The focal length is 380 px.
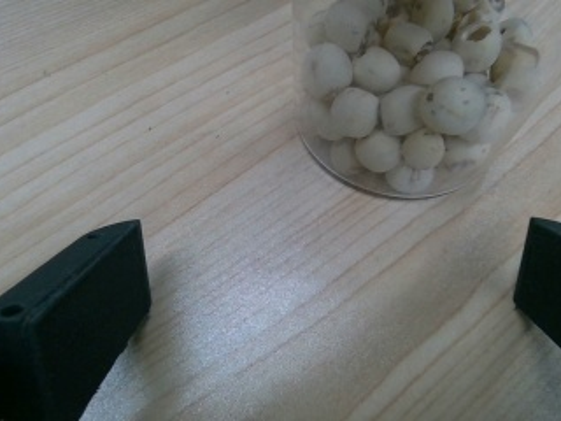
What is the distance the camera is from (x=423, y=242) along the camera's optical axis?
0.110m

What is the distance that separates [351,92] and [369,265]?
0.048m

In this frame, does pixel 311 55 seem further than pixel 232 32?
No

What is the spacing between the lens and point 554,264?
76 mm

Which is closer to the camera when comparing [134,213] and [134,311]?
[134,311]

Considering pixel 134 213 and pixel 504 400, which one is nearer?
pixel 504 400

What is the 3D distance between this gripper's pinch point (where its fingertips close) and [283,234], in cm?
1.2

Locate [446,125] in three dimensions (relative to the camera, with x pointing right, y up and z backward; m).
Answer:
(0.039, 0.020, -0.087)

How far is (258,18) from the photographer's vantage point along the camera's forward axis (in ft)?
0.521

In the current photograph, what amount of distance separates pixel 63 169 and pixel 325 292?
9.4 cm

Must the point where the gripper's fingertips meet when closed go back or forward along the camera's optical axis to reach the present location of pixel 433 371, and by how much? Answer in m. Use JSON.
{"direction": "back", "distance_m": 0.019}

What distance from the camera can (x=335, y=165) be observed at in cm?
11.4

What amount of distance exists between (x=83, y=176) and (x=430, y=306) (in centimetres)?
11.4

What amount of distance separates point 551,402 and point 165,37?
17.5cm

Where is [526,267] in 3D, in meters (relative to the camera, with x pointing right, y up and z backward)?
(0.055, -0.013, -0.083)

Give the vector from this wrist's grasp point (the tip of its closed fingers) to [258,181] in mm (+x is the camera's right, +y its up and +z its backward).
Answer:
(-20, 17, -9)

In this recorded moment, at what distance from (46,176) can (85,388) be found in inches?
3.33

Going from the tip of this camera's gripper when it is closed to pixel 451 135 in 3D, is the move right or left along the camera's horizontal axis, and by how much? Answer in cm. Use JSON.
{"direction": "right", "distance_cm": 2.8}

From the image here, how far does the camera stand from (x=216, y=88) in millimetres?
141

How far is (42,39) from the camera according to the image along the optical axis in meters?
0.157

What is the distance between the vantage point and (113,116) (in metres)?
0.136

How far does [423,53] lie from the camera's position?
0.079m

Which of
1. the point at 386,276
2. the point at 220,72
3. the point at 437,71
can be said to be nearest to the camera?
the point at 437,71

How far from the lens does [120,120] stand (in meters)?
0.136

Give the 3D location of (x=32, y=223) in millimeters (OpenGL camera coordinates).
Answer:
(-76, -4, -118)

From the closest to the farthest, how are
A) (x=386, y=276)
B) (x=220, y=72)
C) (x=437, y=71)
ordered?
(x=437, y=71)
(x=386, y=276)
(x=220, y=72)

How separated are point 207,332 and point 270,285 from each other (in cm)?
2.1
